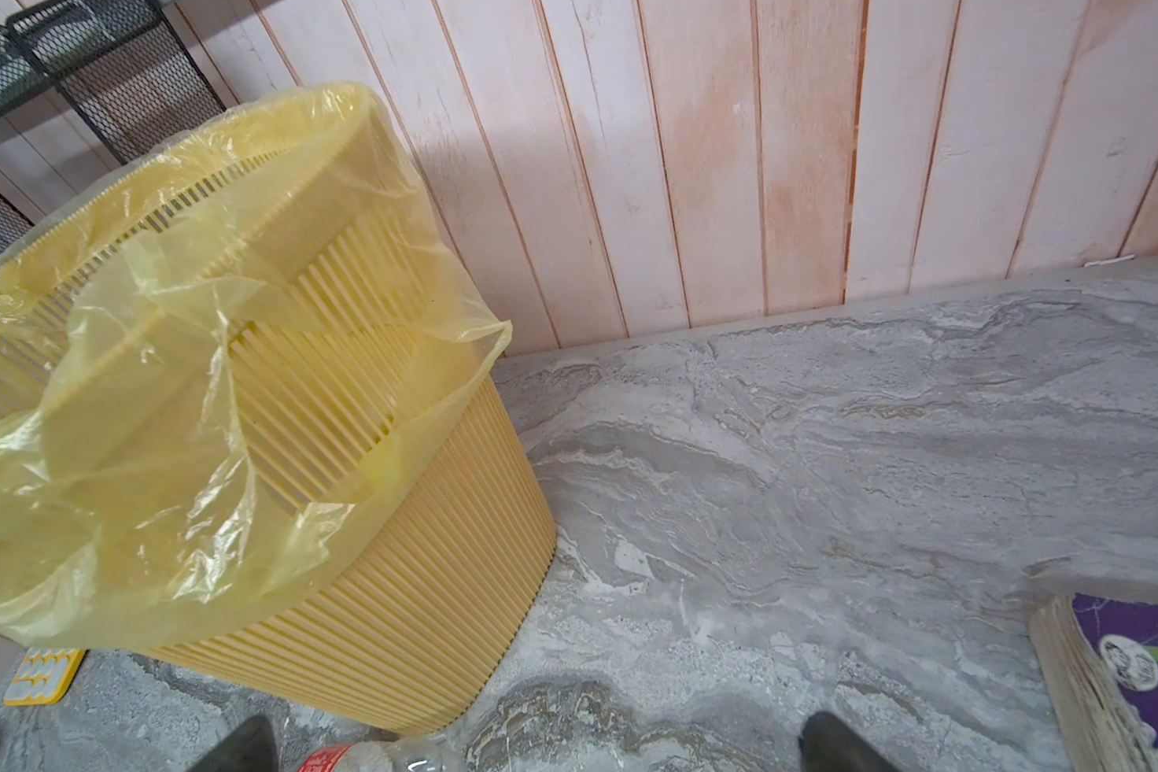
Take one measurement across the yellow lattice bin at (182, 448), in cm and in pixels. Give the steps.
True size ~ 26.4 cm
Edge pixels: (144, 652), (274, 95)
Size in pixels = sqrt((274 - 144)**2 + (652 - 95)**2) = 572 px
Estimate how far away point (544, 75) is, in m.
0.408
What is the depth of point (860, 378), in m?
0.409
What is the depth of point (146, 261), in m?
0.143
